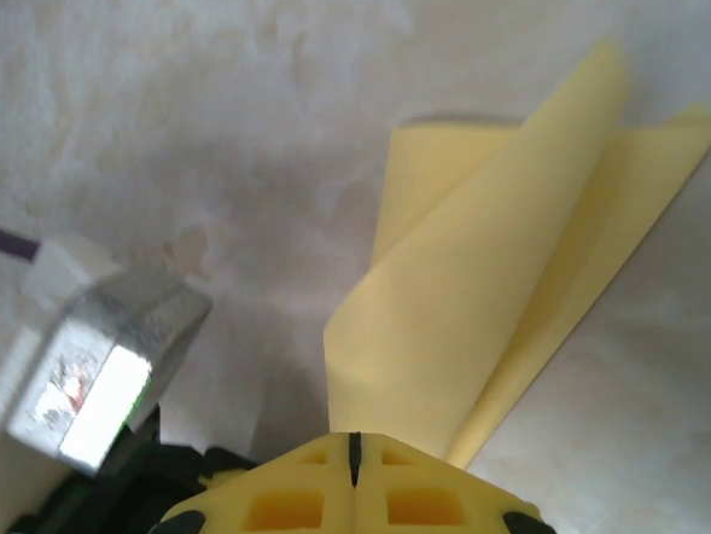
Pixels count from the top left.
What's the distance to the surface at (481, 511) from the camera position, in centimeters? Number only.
6.3
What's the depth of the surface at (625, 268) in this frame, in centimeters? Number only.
11.5
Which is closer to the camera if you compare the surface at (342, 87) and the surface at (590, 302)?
surface at (590, 302)
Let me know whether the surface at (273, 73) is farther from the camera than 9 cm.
Yes
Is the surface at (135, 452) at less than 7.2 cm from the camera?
No
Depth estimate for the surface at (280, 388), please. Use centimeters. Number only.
18.7
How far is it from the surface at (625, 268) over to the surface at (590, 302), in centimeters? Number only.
1.2
